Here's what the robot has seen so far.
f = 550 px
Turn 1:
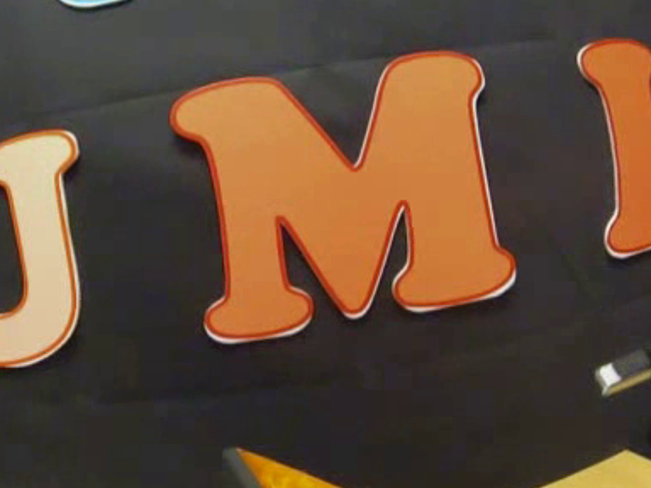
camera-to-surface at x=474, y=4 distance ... 69 centimetres
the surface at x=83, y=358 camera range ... 59 centimetres
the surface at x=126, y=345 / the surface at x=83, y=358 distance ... 6 centimetres
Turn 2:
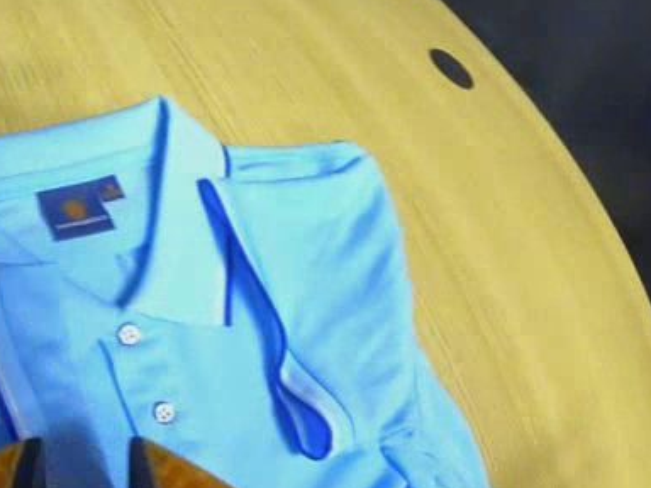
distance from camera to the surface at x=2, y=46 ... 24 centimetres
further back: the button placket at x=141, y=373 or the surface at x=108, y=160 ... the surface at x=108, y=160
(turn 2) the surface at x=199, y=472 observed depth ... 13 centimetres
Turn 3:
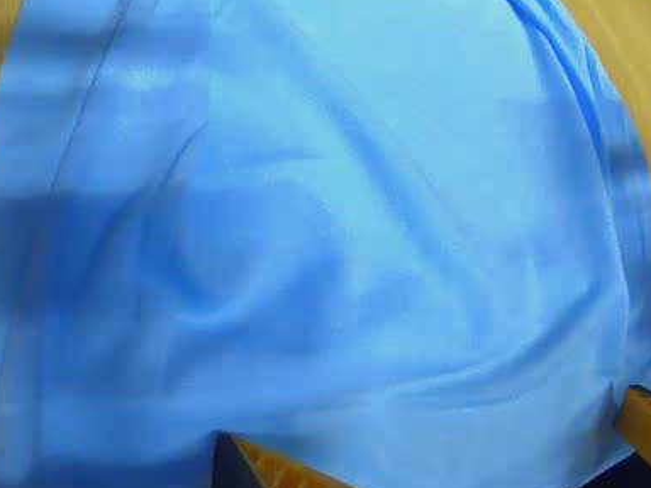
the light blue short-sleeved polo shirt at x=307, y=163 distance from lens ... 19 centimetres
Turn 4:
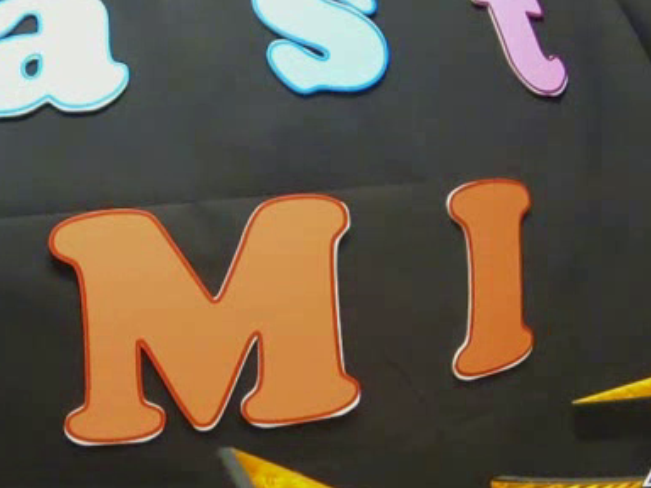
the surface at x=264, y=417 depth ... 66 centimetres
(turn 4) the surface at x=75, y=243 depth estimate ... 61 centimetres
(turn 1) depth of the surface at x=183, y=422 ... 61 centimetres
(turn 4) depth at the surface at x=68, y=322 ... 59 centimetres
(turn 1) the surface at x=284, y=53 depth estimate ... 64 centimetres
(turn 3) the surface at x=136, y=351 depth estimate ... 14 centimetres
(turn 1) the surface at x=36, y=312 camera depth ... 58 centimetres
